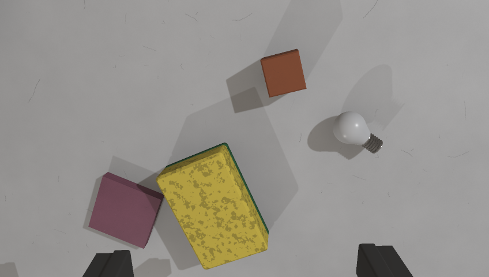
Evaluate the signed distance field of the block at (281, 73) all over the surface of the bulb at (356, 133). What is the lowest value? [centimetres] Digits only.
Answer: 3.3
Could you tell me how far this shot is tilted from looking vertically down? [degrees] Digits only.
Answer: 18
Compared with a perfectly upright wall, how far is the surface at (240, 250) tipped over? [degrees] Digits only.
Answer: 90
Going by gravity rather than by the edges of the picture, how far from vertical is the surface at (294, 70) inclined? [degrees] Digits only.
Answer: 90
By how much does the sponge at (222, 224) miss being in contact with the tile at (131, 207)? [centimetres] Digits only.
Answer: 1.3
